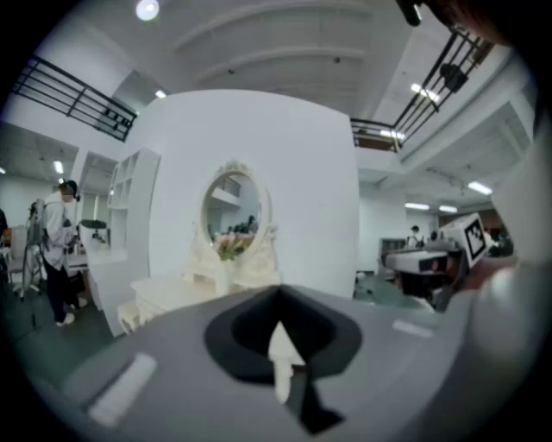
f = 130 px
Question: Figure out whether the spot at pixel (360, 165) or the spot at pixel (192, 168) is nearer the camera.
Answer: The spot at pixel (192, 168).

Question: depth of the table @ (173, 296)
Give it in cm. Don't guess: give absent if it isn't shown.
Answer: Around 52.1 centimeters.

